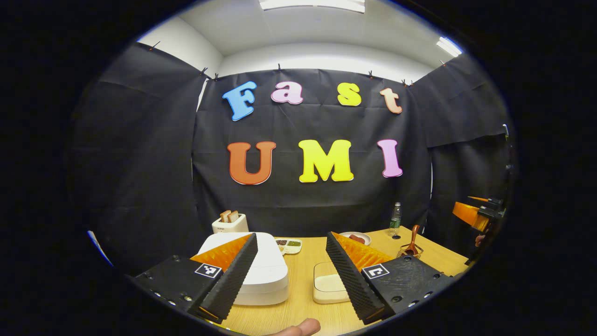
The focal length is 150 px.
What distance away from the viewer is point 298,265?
47.3 centimetres

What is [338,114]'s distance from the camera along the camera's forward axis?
87.4cm

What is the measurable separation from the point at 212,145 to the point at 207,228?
644mm

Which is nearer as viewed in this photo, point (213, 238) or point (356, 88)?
point (213, 238)

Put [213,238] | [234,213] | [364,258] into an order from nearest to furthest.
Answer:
[364,258] → [213,238] → [234,213]

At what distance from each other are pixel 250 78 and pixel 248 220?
1.139 m

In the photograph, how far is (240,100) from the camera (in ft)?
2.876

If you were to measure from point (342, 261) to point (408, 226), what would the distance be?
1000mm

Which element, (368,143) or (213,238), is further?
(368,143)

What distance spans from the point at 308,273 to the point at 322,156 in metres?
0.694

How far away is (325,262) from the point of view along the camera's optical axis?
49.1 centimetres

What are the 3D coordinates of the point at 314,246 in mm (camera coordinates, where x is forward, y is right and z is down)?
(639, 78, 418)

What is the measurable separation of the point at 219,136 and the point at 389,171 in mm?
1129

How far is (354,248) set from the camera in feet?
0.339

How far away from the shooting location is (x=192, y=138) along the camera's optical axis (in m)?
0.799

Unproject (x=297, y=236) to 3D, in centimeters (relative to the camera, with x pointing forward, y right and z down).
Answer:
(82.9, -0.5, 45.1)

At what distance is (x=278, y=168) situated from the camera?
33.94 inches

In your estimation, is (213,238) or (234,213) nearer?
(213,238)

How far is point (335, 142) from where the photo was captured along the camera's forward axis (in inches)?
34.24

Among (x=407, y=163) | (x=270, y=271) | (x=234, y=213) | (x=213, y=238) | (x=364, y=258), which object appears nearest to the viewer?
(x=364, y=258)

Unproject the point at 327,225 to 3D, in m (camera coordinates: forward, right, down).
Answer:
(0.837, 0.179, 0.375)

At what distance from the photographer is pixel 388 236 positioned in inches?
24.39

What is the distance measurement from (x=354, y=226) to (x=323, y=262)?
0.431 metres
